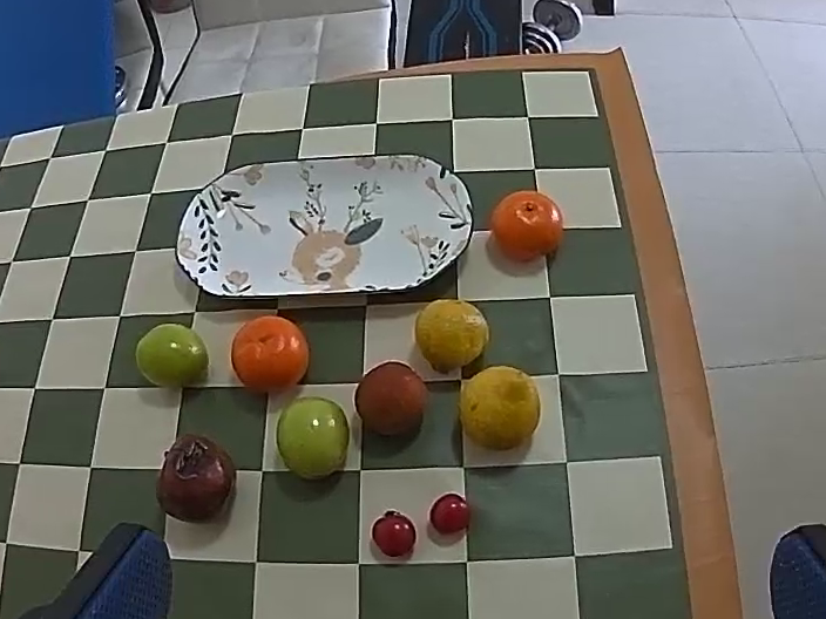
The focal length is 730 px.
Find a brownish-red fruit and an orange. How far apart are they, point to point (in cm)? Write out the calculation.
Brownish-red fruit: pixel (393, 396), depth ≈ 52.7 cm
Orange: pixel (270, 348), depth ≈ 54.5 cm
Gap in the image plane ≈ 10.4 cm
Depth gap = 54.5 - 52.7 = 1.8 cm
Total distance = √(gap in the image plane² + depth gap²) = √(10.4² + 1.8²) = 10.6 cm
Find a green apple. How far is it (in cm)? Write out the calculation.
Position in the image: (315, 434)
Opposite edges: (312, 396), (312, 478)
Apparent size = 478 - 396 = 82 px
Actual size ≈ 6.1 cm
Depth = focal length · actual size / apparent size = 730 · 6.1 / 82 = 54.3 cm
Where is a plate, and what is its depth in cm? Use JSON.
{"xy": [342, 222], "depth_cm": 65.5}
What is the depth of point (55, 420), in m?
0.56
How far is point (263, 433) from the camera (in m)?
0.56
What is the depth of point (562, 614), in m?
0.48
